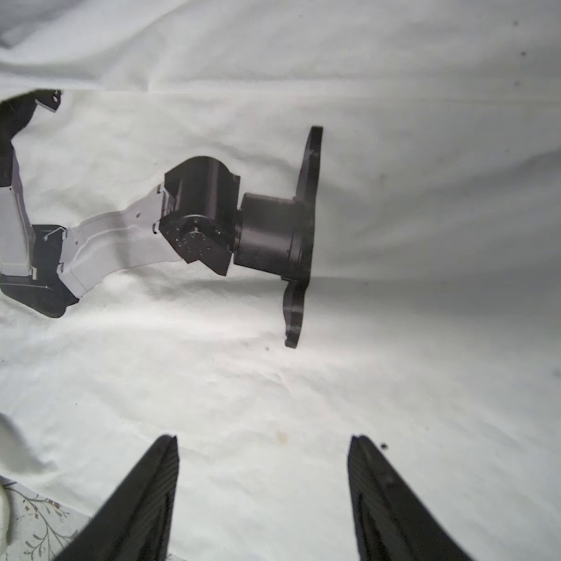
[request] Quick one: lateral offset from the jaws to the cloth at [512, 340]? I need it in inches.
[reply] right 4.4 inches
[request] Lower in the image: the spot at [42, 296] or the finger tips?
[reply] the finger tips
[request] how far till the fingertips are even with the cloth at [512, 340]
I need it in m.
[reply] 0.049 meters
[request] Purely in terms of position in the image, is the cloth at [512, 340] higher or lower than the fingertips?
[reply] higher
